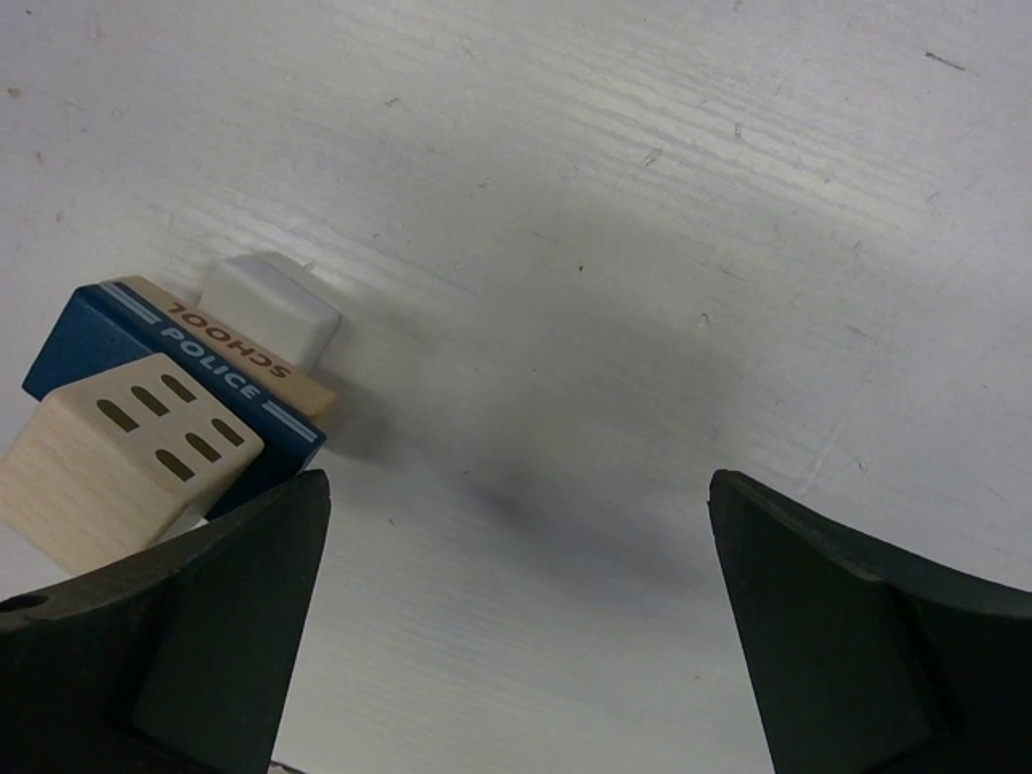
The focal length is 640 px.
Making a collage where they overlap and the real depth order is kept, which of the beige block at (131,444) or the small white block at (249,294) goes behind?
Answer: the small white block
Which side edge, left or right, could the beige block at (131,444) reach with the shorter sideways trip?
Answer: left
